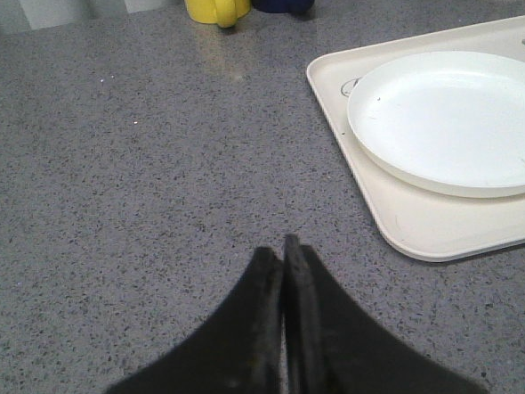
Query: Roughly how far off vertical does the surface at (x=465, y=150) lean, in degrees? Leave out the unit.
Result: 90
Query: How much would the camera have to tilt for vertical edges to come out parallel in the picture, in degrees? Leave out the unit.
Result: 45
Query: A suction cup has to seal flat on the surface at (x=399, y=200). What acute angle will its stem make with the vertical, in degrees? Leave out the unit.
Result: 1
